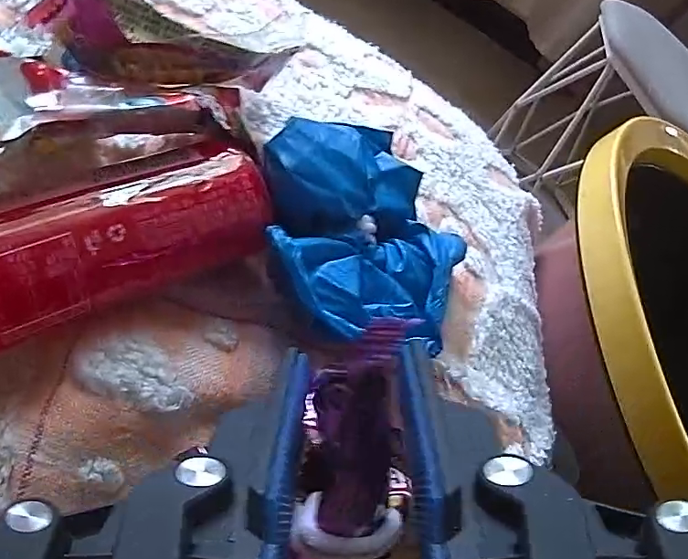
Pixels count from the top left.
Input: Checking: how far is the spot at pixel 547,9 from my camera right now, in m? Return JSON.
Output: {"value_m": 1.141}
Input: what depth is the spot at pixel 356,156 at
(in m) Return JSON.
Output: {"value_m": 0.150}
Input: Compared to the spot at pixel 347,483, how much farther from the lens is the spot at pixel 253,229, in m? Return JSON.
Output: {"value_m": 0.035}
